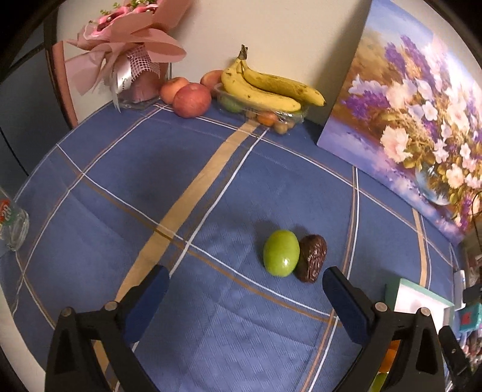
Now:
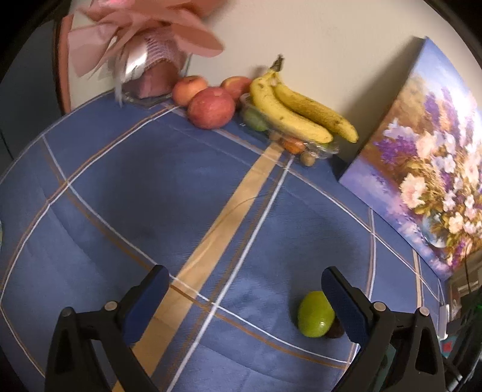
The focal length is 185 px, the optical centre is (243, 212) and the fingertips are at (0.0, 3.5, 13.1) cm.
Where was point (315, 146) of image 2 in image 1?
[285, 115]
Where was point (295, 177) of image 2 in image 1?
[268, 143]
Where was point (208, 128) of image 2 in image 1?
[191, 116]
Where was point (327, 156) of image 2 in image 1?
[298, 122]
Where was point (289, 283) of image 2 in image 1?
[257, 226]
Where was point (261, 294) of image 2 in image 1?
[230, 233]
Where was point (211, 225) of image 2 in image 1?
[189, 184]
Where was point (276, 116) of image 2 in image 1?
[244, 96]
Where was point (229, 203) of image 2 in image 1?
[205, 167]
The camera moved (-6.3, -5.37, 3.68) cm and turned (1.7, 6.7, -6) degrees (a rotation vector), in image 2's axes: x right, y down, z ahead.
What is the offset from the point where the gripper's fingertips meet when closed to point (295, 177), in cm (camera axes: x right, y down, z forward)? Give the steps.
In image 1: (268, 143)
Lens distortion: small
With the camera's turn undone = (268, 143) rotated by (-1.7, -6.7, 6) degrees = (253, 152)
Parallax in x = 253 - 295 = -42 px
Pixels from centre = 253 - 243 = 10 px
Depth = (focal length * move right - pixels from centre * move ahead) / parallax = (185 * (-6.3) - 10 * 3.68) / (-42) = (-1165.5 - 36.8) / (-42) = -1202.3 / (-42) = 28.6 cm
Right of the camera: about 8.2 cm
Down from the camera: about -5.6 cm
From the fingertips = (right, down, depth) - fingertips = (8.2, -5.6, 28.6) - (0.0, 3.5, 13.1) = (8.2, -9.1, 15.5) cm
Between the fingers? no
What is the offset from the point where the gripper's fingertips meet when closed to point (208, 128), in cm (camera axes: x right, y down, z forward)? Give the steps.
In image 1: (191, 116)
Lens distortion: too large to triangulate
Depth: about 27.3 cm
Right of the camera: about -5.7 cm
Down from the camera: about -13.5 cm
From the fingertips = (right, down, depth) - fingertips = (-5.7, -13.5, 27.3) - (0.0, 3.5, 13.1) = (-5.7, -17.0, 14.2) cm
Between the fingers? no
